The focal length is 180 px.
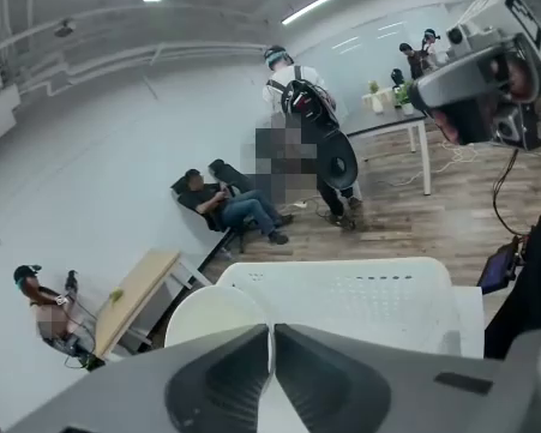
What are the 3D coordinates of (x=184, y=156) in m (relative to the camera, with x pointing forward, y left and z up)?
(2.360, 1.196, 0.860)

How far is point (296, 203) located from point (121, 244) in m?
2.301

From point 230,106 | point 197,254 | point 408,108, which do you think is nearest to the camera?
point 408,108

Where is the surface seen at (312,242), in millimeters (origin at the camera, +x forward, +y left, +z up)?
(1823, -433, -268)

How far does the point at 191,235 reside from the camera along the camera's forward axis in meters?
2.332

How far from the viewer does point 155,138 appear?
6.762 feet

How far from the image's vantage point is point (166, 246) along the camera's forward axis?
204.9 cm

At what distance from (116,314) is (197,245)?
1434mm

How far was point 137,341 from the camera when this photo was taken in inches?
59.18

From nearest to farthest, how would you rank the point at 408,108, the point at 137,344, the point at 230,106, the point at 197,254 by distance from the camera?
the point at 408,108 → the point at 137,344 → the point at 197,254 → the point at 230,106

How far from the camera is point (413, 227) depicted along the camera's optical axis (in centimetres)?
130.0

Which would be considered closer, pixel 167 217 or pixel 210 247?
pixel 167 217

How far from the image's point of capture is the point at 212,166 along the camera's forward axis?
2660mm

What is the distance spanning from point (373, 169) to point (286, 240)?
1.541 meters

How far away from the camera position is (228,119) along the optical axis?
3032 millimetres

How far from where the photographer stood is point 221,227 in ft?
7.028

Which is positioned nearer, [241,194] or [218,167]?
[241,194]

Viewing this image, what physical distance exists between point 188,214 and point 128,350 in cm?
178.1

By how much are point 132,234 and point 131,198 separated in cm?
41.9

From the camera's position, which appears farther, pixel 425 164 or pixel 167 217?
pixel 167 217

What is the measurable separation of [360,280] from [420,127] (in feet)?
5.326

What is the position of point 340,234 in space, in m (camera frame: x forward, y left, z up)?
(1.706, -0.681, -0.168)

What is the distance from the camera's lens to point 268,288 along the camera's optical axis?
329mm
